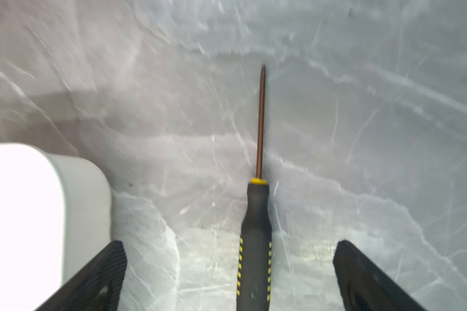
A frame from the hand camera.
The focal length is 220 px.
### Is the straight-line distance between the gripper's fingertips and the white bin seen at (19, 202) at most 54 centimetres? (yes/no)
Yes.

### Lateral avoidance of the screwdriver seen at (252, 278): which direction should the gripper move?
Left.

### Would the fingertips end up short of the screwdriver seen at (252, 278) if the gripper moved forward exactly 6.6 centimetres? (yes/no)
No.

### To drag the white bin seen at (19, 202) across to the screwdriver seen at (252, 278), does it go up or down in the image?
Down.

